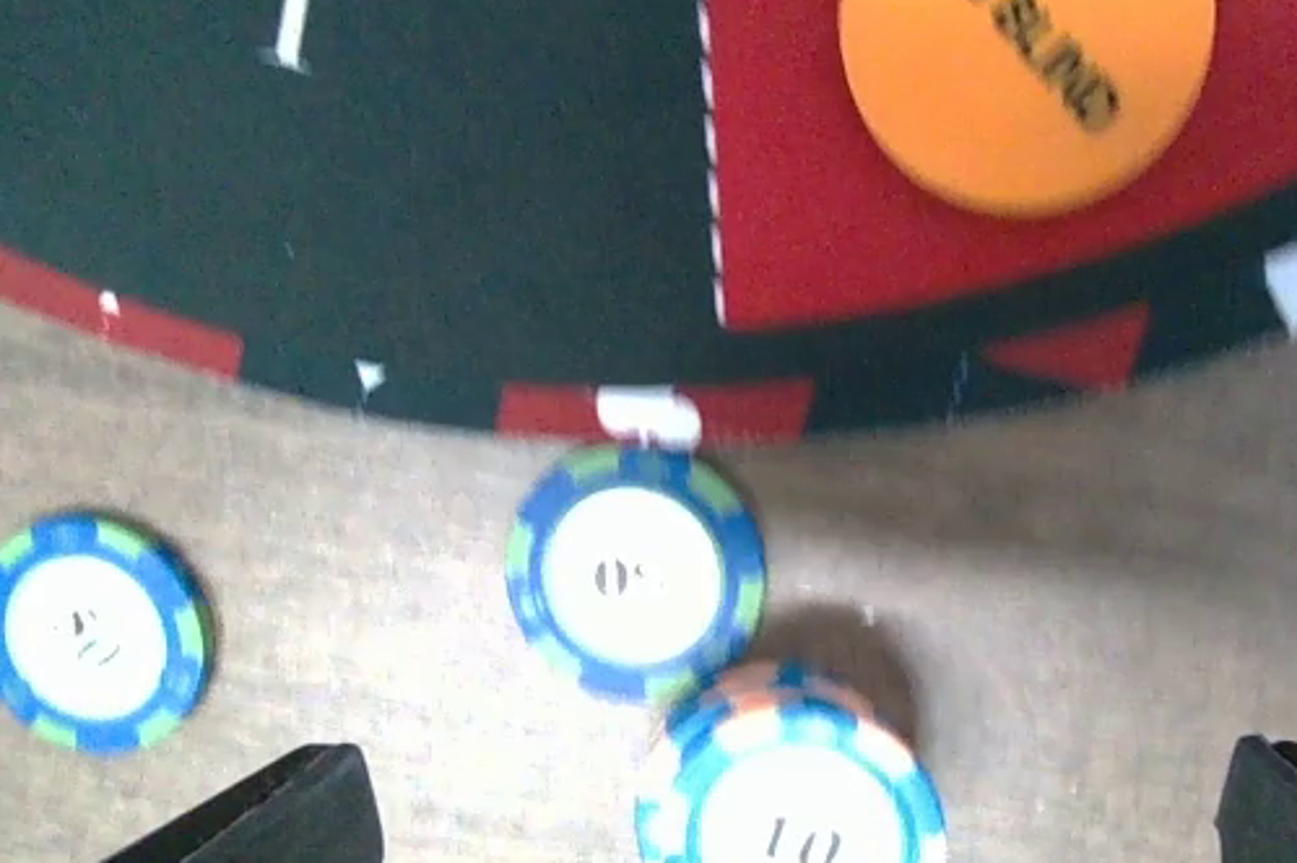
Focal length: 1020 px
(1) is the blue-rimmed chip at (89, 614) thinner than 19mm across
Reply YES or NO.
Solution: NO
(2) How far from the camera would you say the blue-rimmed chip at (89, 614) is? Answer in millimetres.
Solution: Its depth is about 162mm.
